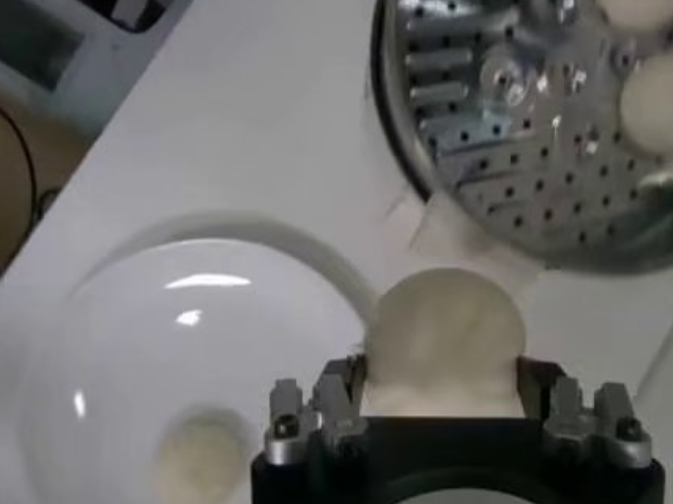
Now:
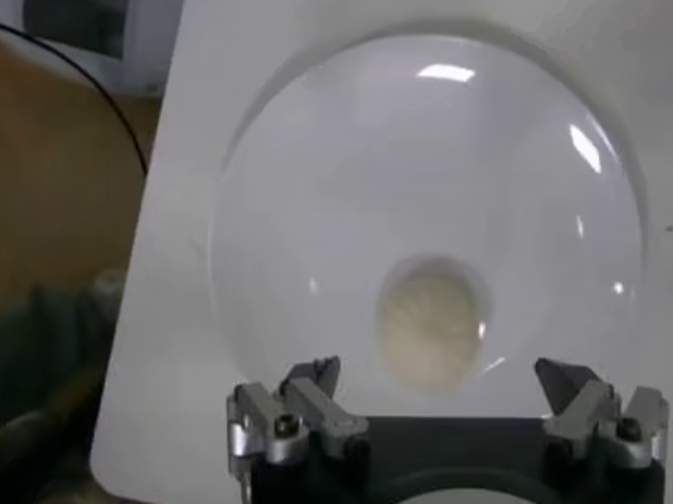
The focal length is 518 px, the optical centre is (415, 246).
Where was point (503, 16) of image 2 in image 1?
[332, 242]
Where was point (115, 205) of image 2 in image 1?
out of view
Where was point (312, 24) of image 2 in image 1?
[183, 203]
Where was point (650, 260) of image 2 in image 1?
hidden
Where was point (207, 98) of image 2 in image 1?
[76, 232]
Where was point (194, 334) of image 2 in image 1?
out of view
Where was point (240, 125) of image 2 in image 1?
[96, 260]
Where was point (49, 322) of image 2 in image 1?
out of view
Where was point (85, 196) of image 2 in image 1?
out of view
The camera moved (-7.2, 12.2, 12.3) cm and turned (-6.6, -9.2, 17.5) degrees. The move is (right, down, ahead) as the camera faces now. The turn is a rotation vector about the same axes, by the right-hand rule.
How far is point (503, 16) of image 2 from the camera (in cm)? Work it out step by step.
Match in image 1: (332, 242)
Lens distortion: small
Corrected for the turn = (332, 242) rotated by (6.6, 9.2, -17.5) degrees = (408, 196)
Parallax in y = 196 - 16 = 180 px
Pixels from centre = 196 - 246 = -50 px
Depth = (focal length × move down - pixels from centre × move ahead) / parallax = (518 × 12.2 - (-50) × 12.3) / 180 = (6319.6 - (-615)) / 180 = 6934.6 / 180 = 38.5 cm
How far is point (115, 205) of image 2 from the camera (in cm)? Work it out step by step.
Match in image 1: out of view, so can't triangulate
Estimated depth ≈ 111.5 cm
